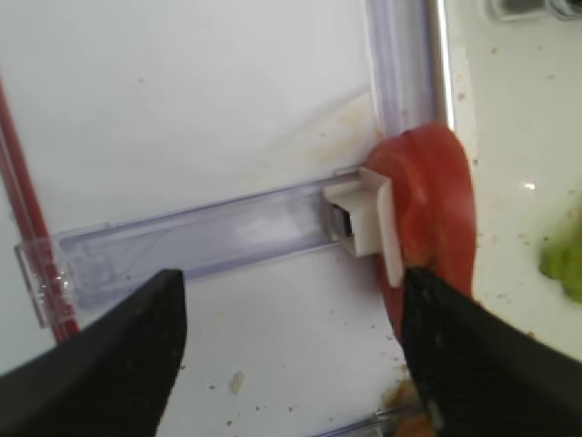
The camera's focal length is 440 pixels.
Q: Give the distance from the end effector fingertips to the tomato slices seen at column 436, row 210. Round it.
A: 7 cm
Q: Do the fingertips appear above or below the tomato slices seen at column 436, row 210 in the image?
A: below
